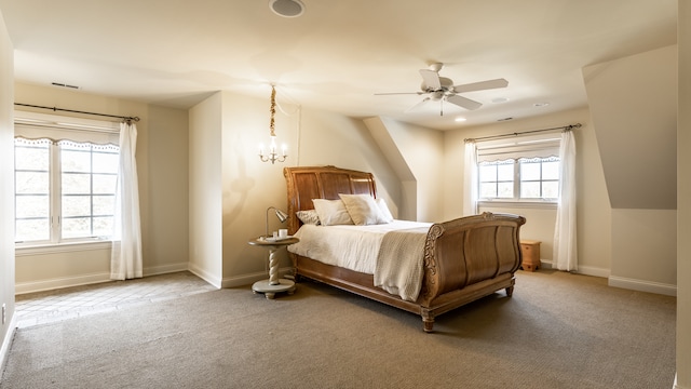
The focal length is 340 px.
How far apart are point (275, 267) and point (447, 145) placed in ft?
14.9

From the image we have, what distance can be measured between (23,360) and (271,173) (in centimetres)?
309

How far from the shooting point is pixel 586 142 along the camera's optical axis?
5219mm

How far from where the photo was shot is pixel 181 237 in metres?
5.32

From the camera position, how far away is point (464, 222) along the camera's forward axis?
10.7ft

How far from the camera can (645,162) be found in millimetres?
4004

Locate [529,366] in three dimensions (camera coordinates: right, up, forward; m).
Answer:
(1.29, -1.21, 2.41)

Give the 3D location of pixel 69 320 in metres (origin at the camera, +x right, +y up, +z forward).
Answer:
(-2.60, -1.18, 3.23)

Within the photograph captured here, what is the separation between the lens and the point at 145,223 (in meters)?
5.02

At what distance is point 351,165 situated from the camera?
5.89m

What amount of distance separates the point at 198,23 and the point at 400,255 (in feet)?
8.46

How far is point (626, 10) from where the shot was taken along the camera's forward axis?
2.39 meters

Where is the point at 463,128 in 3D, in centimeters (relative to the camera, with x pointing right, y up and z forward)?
(232, 131, 674)

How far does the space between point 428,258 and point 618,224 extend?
3.34 meters

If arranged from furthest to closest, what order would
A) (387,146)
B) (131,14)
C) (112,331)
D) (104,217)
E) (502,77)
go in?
(387,146) > (104,217) > (502,77) > (112,331) > (131,14)

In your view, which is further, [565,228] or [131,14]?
[565,228]

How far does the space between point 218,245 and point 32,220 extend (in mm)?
2265

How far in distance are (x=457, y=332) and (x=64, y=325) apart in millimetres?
3518

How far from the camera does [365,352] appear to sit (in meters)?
2.61

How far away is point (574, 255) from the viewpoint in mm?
5246

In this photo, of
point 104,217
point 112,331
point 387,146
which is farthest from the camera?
point 387,146

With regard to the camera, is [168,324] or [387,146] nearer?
[168,324]

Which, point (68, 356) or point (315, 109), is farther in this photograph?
point (315, 109)
